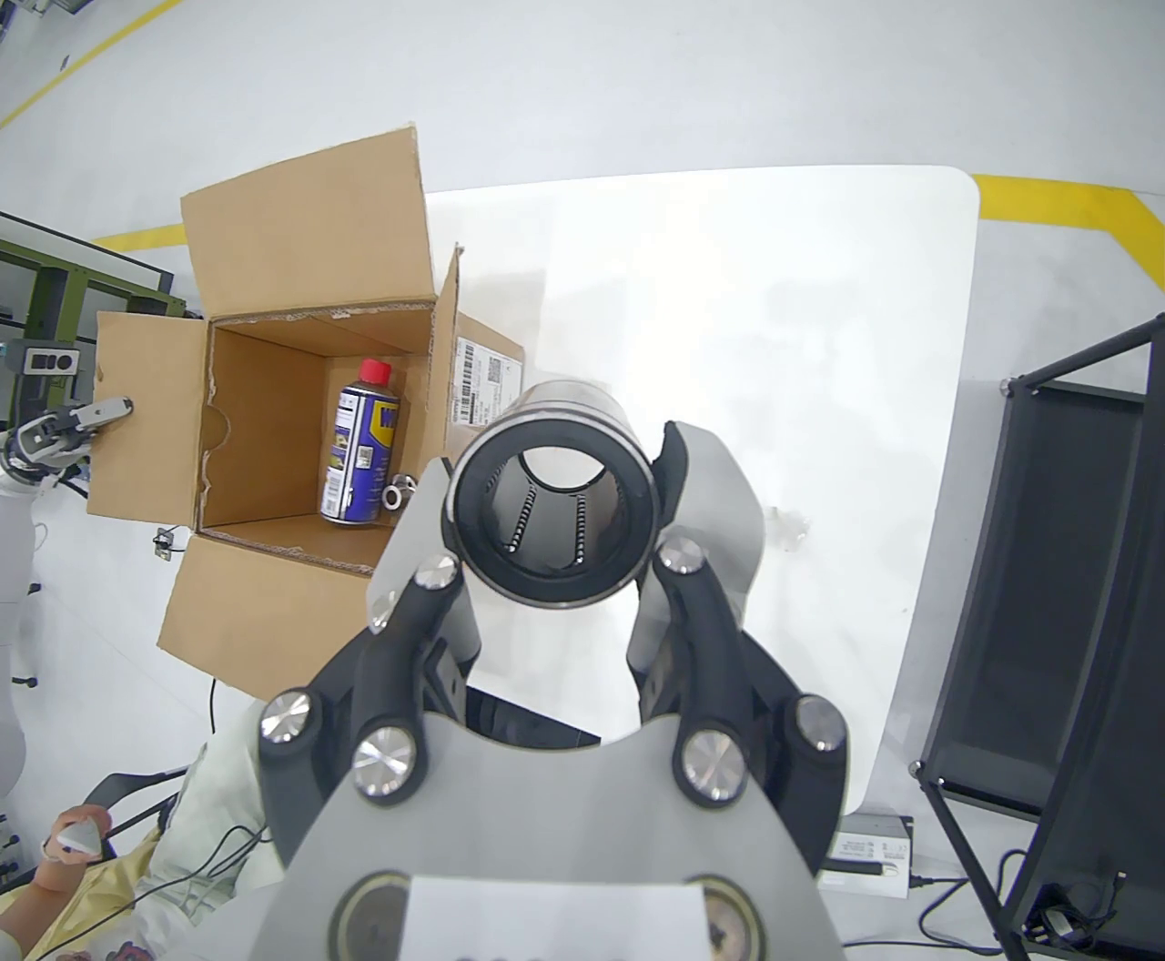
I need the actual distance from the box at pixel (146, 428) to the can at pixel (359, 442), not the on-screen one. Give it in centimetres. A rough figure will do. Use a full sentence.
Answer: Measured in 3D, the distance from the box to the can is 23 centimetres.
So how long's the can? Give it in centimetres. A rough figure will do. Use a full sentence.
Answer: At full length, the can measures close to 19 centimetres.
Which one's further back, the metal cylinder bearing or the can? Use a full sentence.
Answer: In terms of distance to the camera, between the metal cylinder bearing and the can the larger belongs to the can.
